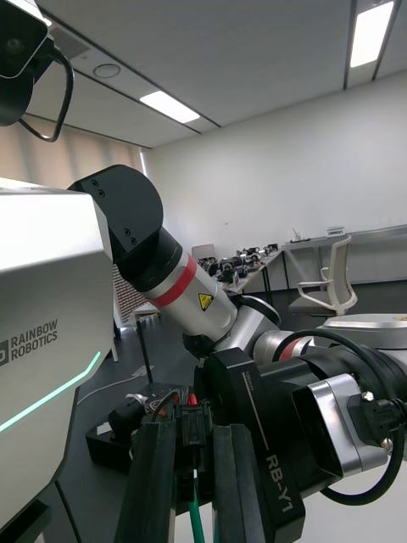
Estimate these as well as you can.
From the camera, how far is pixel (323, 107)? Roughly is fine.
446cm
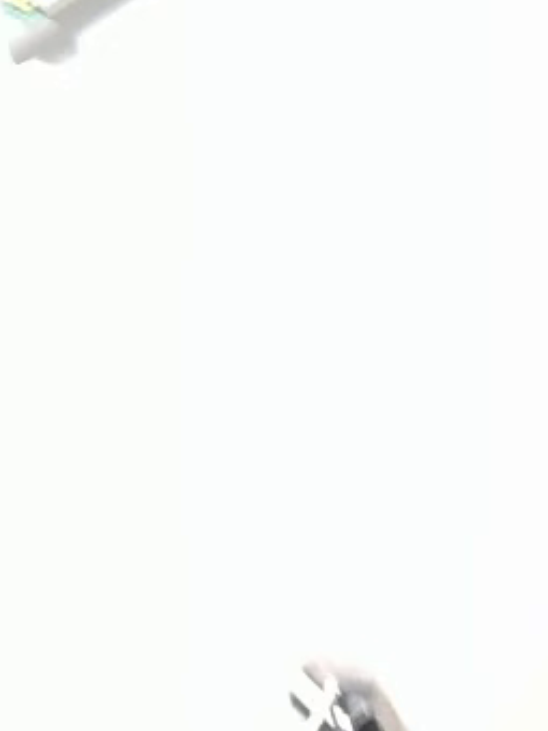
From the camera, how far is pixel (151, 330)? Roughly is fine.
44cm
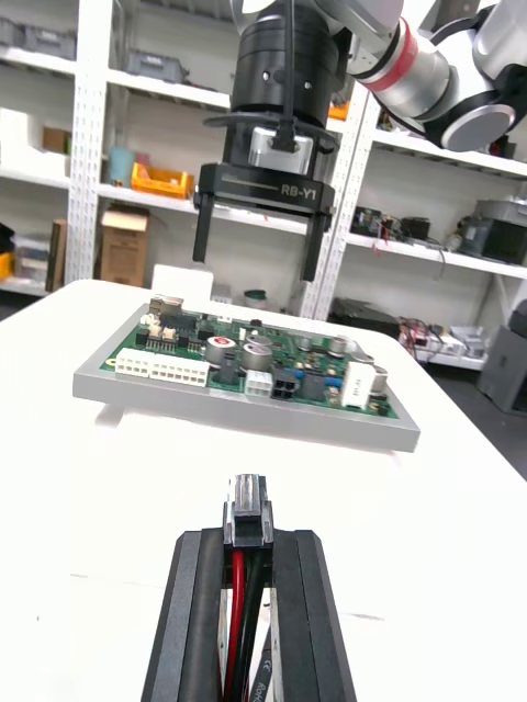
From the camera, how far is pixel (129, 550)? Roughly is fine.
31cm
